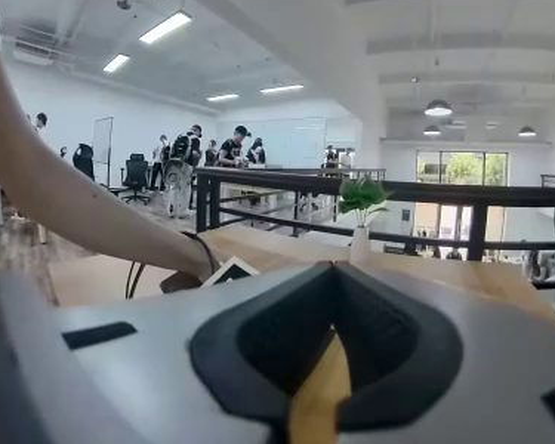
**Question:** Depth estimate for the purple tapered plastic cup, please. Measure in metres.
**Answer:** Not in the image.

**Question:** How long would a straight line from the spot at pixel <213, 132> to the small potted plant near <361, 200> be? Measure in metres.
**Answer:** 6.36

